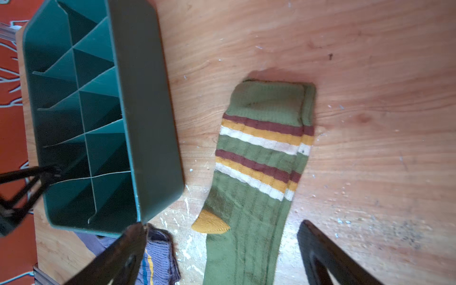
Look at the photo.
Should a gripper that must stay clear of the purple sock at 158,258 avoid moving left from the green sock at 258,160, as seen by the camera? yes
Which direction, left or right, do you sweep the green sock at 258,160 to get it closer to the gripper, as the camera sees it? left
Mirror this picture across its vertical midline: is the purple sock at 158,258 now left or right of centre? right
